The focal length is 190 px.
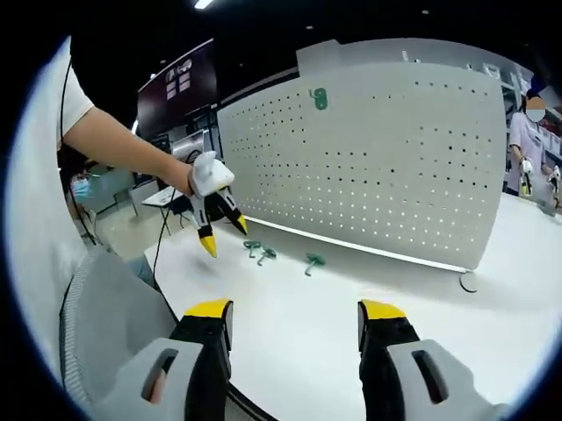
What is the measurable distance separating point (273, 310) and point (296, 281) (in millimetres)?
76

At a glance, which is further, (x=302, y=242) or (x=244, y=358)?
(x=302, y=242)

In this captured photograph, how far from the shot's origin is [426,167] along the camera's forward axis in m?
0.241

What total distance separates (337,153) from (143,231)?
10.251 ft

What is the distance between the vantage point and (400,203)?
29.5 cm

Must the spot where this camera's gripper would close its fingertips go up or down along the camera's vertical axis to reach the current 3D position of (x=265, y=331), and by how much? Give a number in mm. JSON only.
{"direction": "down", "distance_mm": 116}

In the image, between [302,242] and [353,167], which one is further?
[302,242]

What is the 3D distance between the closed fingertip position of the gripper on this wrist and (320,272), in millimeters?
225

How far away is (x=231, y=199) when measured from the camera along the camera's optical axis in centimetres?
40.9

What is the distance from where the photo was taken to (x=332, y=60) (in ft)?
6.568

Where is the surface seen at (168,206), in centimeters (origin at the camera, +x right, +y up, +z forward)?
(-47.8, 3.7, 60.4)

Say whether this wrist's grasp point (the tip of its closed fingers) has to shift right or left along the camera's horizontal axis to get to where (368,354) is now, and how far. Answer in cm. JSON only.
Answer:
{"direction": "right", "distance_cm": 2.3}

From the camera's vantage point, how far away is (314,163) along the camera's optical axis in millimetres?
374

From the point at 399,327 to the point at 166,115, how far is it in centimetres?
102.6

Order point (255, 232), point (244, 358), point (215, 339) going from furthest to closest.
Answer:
point (255, 232), point (244, 358), point (215, 339)

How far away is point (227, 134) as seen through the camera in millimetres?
507

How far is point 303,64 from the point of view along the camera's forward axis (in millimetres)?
2267

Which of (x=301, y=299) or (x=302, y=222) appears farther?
(x=302, y=222)

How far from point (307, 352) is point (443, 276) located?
28.5 centimetres

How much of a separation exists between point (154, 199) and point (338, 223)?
83.5 cm

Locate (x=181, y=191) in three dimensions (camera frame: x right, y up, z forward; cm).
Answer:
(-22.7, 5.0, 33.1)

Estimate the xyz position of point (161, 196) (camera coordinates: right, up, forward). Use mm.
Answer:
(-627, 92, 728)

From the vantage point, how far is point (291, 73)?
295.0cm

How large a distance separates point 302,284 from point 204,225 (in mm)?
219

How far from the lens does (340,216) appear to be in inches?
15.30

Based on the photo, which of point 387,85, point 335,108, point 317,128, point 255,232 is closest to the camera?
point 387,85

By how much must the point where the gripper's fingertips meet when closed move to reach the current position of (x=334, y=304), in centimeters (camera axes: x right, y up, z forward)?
(5.5, -8.6, 13.9)
